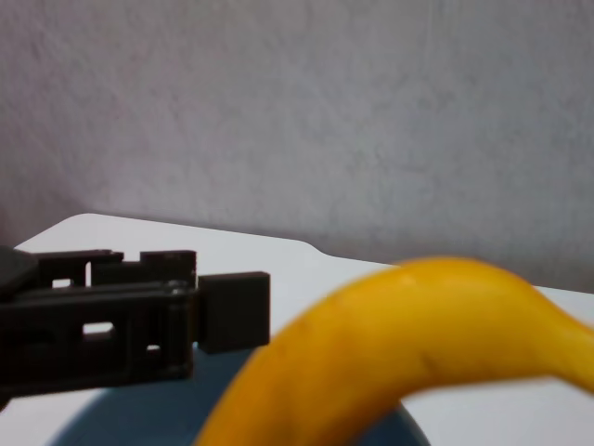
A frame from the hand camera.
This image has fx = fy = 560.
How far back from the lens is point (171, 176)? Use cm. Format: JSON
Answer: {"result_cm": 75.2}
In terms of depth, which comes first from the camera: point (390, 192) or point (475, 76)? Format: JSON
Answer: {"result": "point (475, 76)"}
how much farther is point (114, 225) compared to point (274, 72)
Use cm. Format: JSON
Answer: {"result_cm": 20.9}
Point (421, 123) — depth? Use cm. Format: JSON
Answer: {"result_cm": 55.0}
